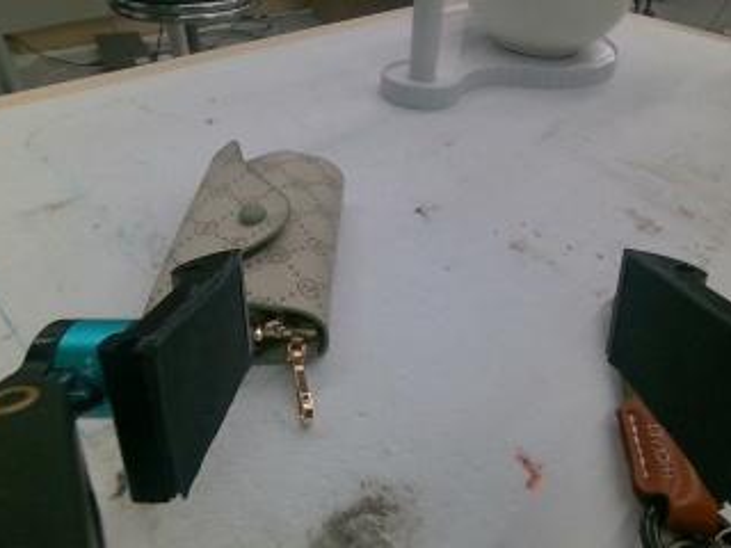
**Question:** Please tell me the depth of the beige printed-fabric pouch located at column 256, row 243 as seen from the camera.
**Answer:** About 17.6 cm

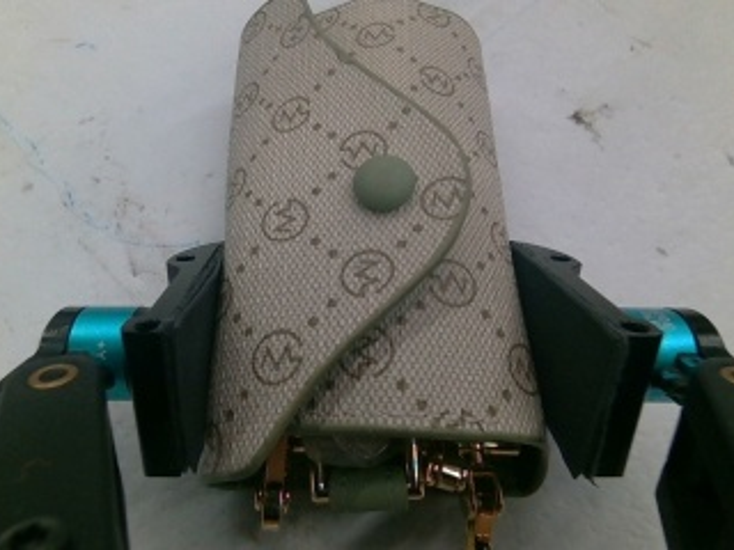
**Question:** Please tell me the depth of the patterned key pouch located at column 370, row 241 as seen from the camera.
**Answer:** About 8.2 cm

